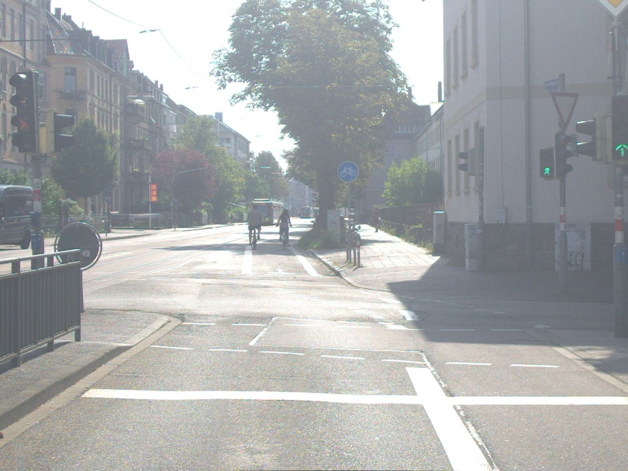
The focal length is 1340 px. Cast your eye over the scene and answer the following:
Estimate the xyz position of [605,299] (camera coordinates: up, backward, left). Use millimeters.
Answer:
(-1162, -24591, -5336)

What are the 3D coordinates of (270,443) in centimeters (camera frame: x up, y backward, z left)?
(-139, -907, 30)

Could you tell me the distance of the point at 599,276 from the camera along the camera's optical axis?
91.7 feet

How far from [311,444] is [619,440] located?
220cm

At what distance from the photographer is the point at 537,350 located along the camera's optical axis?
1587 cm

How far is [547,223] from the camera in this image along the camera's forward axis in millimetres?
29882

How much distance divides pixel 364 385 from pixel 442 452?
11.7 ft

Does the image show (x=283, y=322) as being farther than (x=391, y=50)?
No

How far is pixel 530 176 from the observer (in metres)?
30.1

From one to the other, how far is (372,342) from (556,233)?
14.4 m

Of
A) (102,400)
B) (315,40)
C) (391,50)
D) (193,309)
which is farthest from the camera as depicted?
(391,50)

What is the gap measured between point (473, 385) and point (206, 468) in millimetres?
4941

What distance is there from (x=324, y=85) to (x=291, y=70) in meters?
2.30

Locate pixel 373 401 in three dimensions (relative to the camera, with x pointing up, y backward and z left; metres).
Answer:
(-1.39, -11.28, -0.50)

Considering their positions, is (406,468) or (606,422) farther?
(606,422)

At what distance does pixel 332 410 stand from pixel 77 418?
203cm

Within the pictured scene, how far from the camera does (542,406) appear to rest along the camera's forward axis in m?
11.1

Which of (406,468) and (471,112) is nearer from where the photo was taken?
(406,468)

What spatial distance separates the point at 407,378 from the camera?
510 inches

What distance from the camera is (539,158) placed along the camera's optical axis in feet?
98.1

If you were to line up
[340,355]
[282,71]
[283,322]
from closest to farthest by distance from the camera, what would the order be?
[340,355], [283,322], [282,71]

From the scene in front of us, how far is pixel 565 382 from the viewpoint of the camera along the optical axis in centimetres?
1293

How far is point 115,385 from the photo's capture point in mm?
11787
